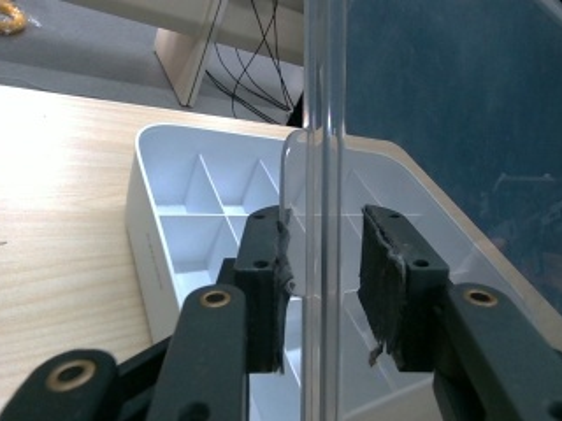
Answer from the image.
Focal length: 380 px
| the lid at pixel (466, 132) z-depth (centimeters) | 19.4 |
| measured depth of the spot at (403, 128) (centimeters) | 17.0 |
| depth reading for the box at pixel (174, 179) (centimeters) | 33.8 |
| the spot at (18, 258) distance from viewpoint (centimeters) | 26.0 |
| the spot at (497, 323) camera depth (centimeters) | 6.2 |
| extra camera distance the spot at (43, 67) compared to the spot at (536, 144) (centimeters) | 127.6 |
